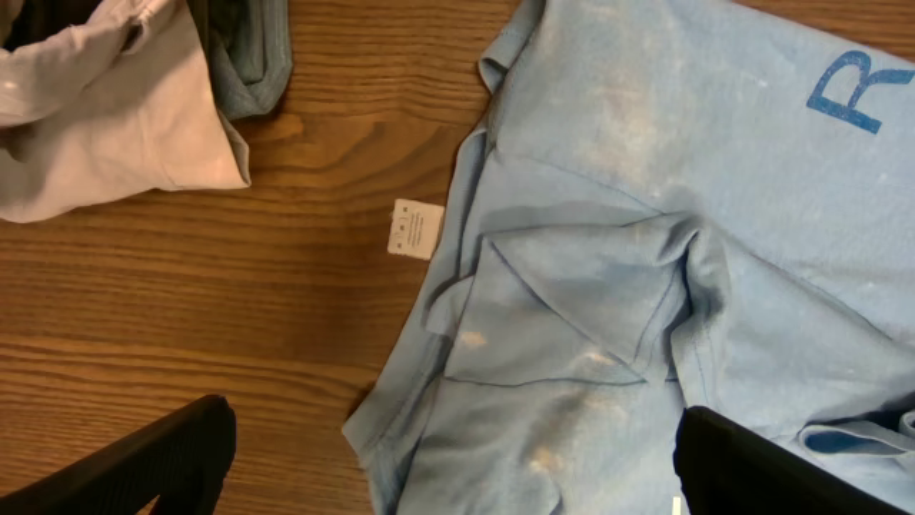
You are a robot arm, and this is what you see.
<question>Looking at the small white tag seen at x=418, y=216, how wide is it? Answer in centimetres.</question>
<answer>approximately 2.3 cm</answer>
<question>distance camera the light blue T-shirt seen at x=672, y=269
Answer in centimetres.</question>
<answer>approximately 20.2 cm</answer>
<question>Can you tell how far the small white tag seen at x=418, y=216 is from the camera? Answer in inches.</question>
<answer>approximately 8.8 in</answer>
